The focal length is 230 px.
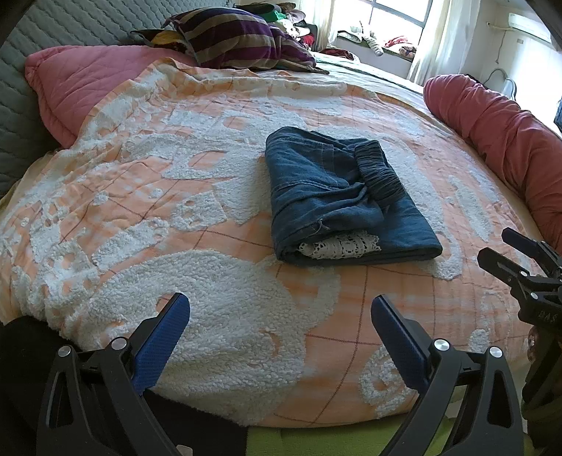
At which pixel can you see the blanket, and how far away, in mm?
[142, 220], 207 mm

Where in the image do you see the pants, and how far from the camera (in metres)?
(341,197), 0.194 metres

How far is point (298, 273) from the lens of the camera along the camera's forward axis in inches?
7.56

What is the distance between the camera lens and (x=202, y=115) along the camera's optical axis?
38.7 cm

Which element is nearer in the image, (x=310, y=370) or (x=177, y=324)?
(x=177, y=324)

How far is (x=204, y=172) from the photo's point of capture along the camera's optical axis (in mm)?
275

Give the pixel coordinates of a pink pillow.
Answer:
[73,88]

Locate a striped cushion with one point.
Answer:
[242,40]

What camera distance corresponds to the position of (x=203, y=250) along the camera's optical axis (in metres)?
0.20

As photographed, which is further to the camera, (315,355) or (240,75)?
(240,75)

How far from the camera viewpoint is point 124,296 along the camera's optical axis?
14.9cm

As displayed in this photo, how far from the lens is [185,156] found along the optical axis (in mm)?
296

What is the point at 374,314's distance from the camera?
0.347ft

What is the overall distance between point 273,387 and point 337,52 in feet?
9.05

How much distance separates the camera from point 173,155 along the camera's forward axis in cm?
29.4

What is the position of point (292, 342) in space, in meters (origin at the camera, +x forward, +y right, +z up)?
(0.152, 0.008, -0.085)

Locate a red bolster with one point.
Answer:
(503, 136)

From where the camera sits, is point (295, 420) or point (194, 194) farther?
point (194, 194)

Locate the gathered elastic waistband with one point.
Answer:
[377, 172]

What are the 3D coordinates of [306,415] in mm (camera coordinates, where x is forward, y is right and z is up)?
(127, 20, -142)

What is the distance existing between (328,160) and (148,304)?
0.24 metres

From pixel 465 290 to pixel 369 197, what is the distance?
165 millimetres

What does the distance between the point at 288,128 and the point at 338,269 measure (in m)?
0.20
